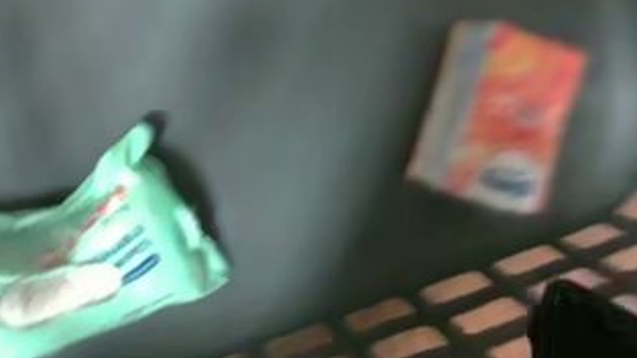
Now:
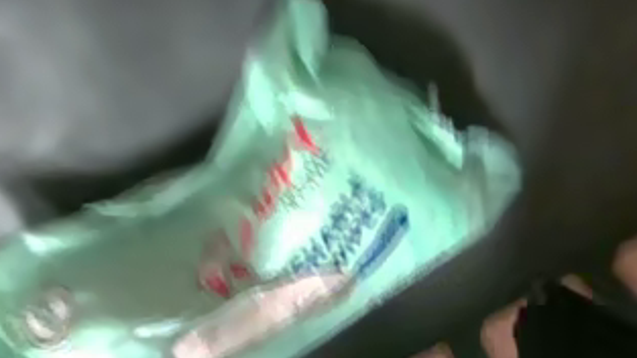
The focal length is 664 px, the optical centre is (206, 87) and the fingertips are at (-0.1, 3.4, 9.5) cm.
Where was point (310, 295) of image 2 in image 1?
[94, 288]
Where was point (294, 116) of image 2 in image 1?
[117, 184]
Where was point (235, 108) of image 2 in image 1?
[85, 181]
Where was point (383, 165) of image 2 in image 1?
[155, 226]
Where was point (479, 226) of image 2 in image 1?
[195, 292]
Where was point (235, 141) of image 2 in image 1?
[80, 197]
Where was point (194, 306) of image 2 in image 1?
[29, 270]
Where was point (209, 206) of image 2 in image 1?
[52, 230]
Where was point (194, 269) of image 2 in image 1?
[31, 256]
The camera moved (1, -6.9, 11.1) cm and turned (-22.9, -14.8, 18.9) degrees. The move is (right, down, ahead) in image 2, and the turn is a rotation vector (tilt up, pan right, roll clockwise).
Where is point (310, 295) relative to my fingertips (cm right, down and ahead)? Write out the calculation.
Same point in image 1: (94, 288)
Lens distortion: small
Corrected for the turn = (94, 288) rotated by (22.9, 14.8, -18.9) degrees = (292, 16)
Parallax in y = 16 - 295 = -279 px
Pixels from centre = 16 - 87 = -71 px
Depth = (focal length * move down - pixels from centre * move ahead) / parallax = (664 * (-6.9) - (-71) * 11.1) / (-279) = (-4581.6 - (-788.1)) / (-279) = -3793.5 / (-279) = 13.6 cm
Right of the camera = (x - centre x) * depth / focal length = (310 - 206) * 13.6 / 664 = 2.1 cm
Down from the camera = (y - centre y) * depth / focal length = (295 - 87) * 13.6 / 664 = 4.3 cm
From the fingertips = (right, down, depth) - fingertips = (2.1, 4.3, 13.6) - (-0.1, 3.4, 9.5) = (2.2, 0.9, 4.1) cm
Would closing now pinch that exact spot? no
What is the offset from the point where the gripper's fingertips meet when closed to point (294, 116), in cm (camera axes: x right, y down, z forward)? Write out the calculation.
Same point in image 1: (117, 184)
Lens distortion: small
Corrected for the turn = (117, 184) rotated by (22.9, 14.8, -18.9) degrees = (281, -87)
Parallax in y = -87 - 116 = -203 px
Pixels from centre = -87 - 87 = -174 px
Depth = (focal length * move down - pixels from centre * move ahead) / parallax = (664 * (-6.9) - (-174) * 11.1) / (-203) = (-4581.6 - (-1931.4)) / (-203) = -2650.2 / (-203) = 13.1 cm
Right of the camera = (x - centre x) * depth / focal length = (294 - 206) * 13.1 / 664 = 1.7 cm
Down from the camera = (y - centre y) * depth / focal length = (116 - 87) * 13.1 / 664 = 0.6 cm
From the fingertips = (right, down, depth) - fingertips = (1.7, 0.6, 13.1) - (-0.1, 3.4, 9.5) = (1.8, -2.8, 3.6) cm
Would closing now pinch that exact spot? no
